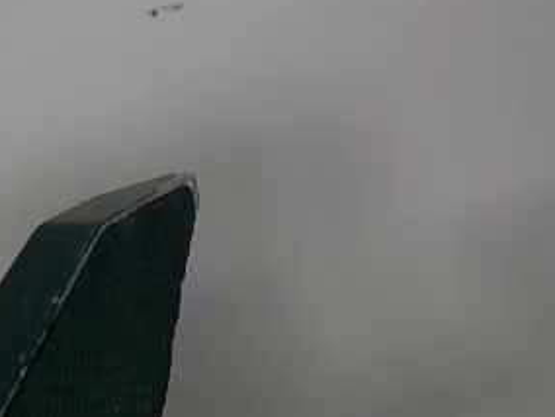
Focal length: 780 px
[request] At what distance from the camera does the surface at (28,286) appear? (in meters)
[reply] 0.072 meters or so.
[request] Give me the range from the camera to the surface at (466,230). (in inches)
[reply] Maybe 6.1 inches.
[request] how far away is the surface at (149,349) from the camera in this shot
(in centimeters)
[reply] About 8.8 centimeters from the camera.
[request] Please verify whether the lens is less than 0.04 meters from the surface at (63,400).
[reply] no
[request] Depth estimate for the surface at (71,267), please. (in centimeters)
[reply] I'd estimate 7.3 centimeters.
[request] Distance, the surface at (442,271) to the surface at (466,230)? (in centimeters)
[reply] Close to 1.1 centimeters.
